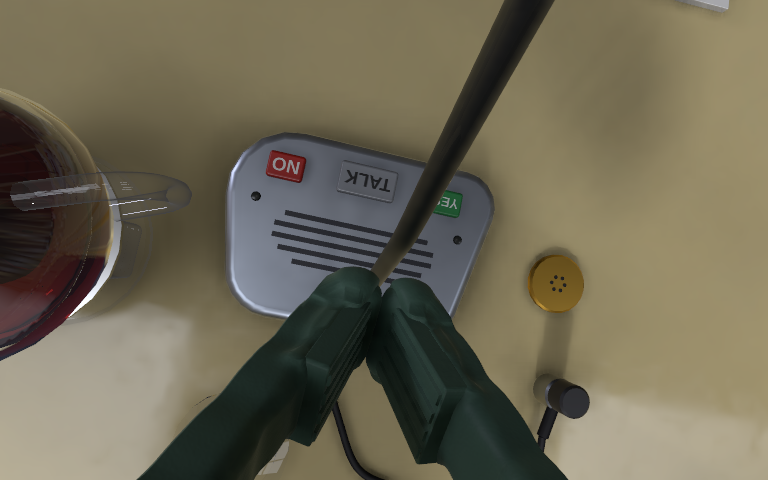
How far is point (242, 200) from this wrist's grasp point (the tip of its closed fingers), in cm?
17.5

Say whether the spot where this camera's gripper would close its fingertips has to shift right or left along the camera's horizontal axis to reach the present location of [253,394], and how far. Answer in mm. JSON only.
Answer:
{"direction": "left", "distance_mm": 20}

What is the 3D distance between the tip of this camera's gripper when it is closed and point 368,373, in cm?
19.7

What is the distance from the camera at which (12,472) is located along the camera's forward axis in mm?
284

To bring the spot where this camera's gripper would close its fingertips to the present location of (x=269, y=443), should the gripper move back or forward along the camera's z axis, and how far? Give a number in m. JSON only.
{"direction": "back", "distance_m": 0.048}

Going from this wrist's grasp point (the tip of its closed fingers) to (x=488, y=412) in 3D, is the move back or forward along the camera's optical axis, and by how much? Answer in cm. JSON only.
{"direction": "back", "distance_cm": 4.1}

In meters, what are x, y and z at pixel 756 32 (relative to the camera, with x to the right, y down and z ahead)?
(0.301, -0.168, 0.380)

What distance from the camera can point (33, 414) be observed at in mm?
288

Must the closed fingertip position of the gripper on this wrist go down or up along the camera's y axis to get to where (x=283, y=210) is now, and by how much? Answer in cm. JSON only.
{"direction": "up", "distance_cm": 3.9}

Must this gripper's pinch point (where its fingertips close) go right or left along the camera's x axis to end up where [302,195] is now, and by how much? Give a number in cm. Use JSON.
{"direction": "left", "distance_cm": 4.7}

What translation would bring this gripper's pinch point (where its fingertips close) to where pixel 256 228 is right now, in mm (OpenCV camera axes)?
(-74, -28, 149)

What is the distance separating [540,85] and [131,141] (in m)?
0.29

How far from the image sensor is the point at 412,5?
0.34 metres

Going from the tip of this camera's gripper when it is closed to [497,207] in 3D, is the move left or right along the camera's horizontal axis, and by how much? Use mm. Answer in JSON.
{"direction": "right", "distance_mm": 85}

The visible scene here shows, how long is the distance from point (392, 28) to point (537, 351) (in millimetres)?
253

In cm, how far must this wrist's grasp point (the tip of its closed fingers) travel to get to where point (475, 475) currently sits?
5.4

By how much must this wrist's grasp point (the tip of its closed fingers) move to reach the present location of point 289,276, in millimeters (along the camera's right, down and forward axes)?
(-54, 1, 150)

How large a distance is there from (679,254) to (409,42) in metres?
0.26

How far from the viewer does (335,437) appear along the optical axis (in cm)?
31.2

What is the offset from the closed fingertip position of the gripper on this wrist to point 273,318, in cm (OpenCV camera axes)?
(-6.4, 2.7, 15.2)
